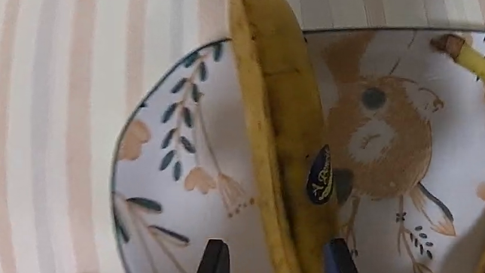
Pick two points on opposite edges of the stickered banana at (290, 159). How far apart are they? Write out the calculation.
Physical span ≈ 2.6 cm
Endpoints: (252, 165), (316, 155)
Span in the image = √((316 - 252)² + (165 - 155)²) = 65 px
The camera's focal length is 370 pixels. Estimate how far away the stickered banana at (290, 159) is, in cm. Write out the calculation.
Depth = focal length × physical span / span in the image = 370 × 2.6 / 65 = 14.8 cm
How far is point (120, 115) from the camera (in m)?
0.19
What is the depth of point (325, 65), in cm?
17.3
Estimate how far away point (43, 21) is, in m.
0.19
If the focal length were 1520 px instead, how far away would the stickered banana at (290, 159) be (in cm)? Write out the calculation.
Depth = focal length × physical span / span in the image = 1520 × 2.6 / 65 = 60.8 cm
